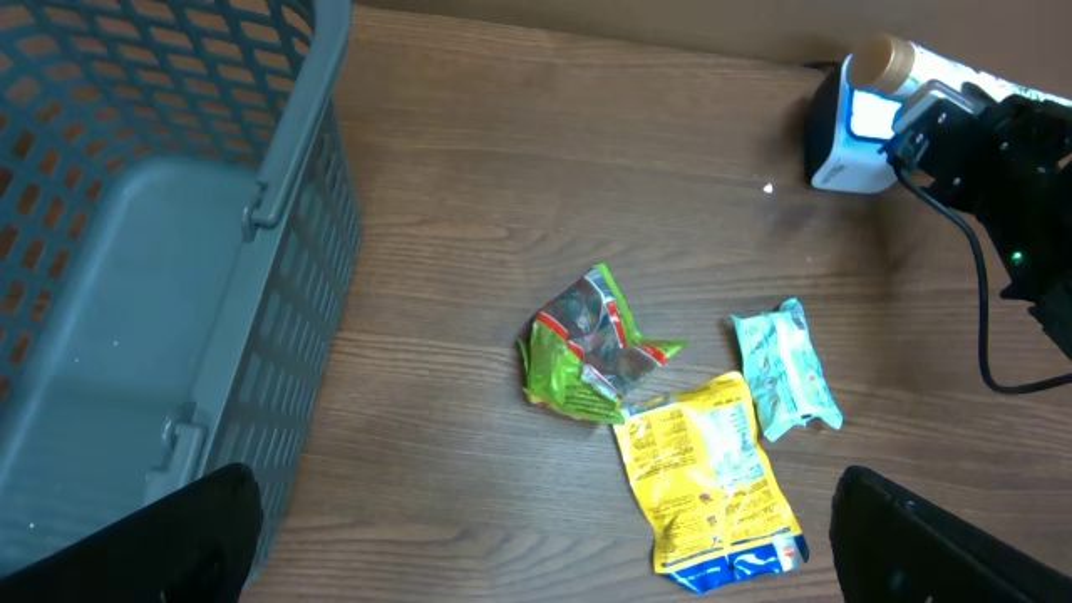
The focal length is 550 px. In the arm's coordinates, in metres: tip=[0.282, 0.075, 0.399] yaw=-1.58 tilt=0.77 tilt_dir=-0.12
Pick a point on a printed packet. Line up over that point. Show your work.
Printed packet: at (590, 357)
Where the gripper would land: (487, 477)
Gap right in the picture ≈ 0.084 m
Gap up in the picture ≈ 0.100 m
Picture right, in the arm's axes = (cos(yaw), sin(yaw)) = (cos(-1.58), sin(-1.58)) = (-0.009, -1.000)
Picture up, in the arm's axes = (-sin(yaw), cos(yaw)) = (1.000, -0.009)
Move = gap right × picture right + gap up × picture up = 0.084 × (-0.009, -1.000) + 0.100 × (1.000, -0.009) = (0.099, -0.085) m
Target = tip + move = (0.282, 0.075) + (0.099, -0.085) = (0.381, -0.010) m
Distance to move = √(0.099² + (-0.085)²) = 0.130 m
Lined up before moving (within 0.02 m)? 0.130 ≥ 0.02, so no
